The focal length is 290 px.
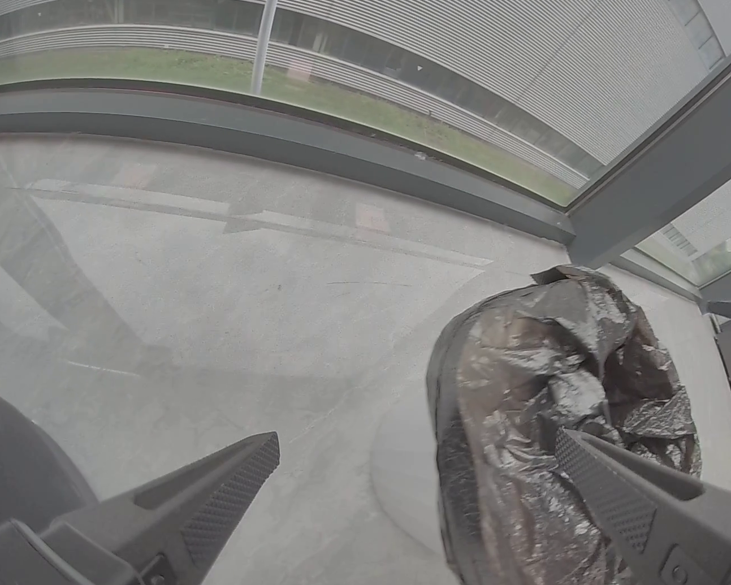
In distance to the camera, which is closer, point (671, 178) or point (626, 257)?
point (671, 178)

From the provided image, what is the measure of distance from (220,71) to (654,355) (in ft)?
2.090

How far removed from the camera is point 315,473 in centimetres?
27.1

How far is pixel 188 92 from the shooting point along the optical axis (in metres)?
0.380

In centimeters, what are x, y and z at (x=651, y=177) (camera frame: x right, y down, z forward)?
(58.0, -24.3, 40.6)

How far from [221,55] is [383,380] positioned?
1.690 feet

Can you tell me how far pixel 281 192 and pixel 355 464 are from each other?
36.8cm

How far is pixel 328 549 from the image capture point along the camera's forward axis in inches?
9.28

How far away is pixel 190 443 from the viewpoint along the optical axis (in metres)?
0.248

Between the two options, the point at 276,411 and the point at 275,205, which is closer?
the point at 276,411

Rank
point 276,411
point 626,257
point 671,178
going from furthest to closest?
point 626,257
point 671,178
point 276,411

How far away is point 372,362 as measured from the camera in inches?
13.66

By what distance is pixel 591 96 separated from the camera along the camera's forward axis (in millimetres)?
368

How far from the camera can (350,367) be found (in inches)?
13.22

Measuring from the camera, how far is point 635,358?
0.173 m

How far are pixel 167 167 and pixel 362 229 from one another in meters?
0.304

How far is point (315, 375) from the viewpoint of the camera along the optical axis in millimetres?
319

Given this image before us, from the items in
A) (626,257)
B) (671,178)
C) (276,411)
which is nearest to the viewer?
(276,411)

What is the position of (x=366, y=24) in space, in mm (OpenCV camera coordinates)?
(-14, -373, 322)

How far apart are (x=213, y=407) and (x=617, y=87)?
30.45 inches

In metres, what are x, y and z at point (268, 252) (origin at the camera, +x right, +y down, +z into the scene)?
(-0.124, -0.050, 0.368)

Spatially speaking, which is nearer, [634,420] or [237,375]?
[634,420]

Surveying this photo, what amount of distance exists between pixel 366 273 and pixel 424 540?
0.337m
